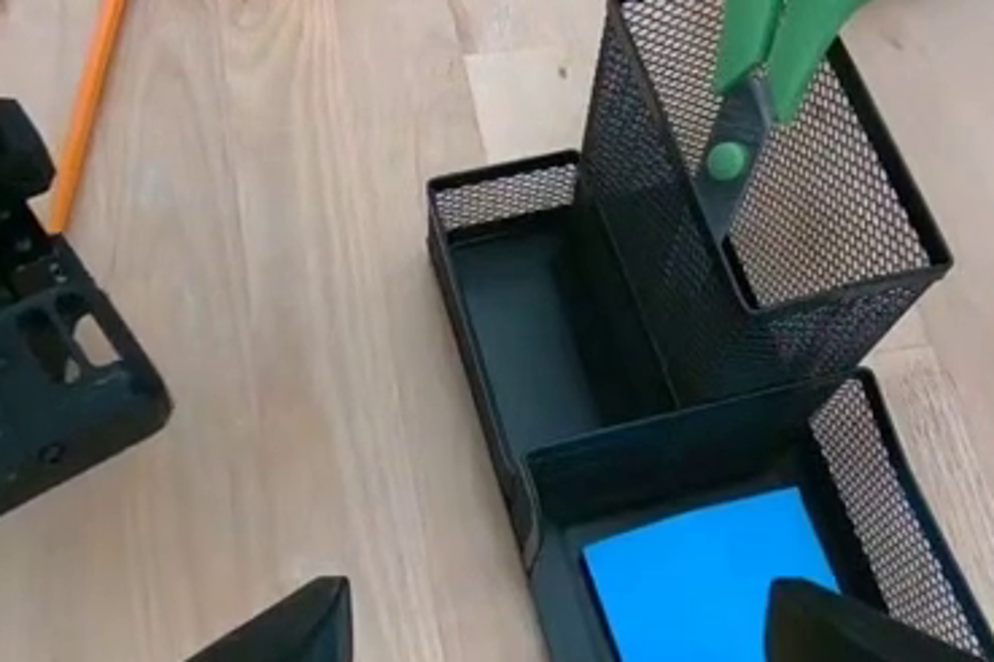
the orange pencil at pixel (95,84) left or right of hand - left
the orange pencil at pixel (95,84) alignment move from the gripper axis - 15.4 centimetres left, 7.4 centimetres up
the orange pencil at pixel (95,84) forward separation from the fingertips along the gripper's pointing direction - 26.1 centimetres
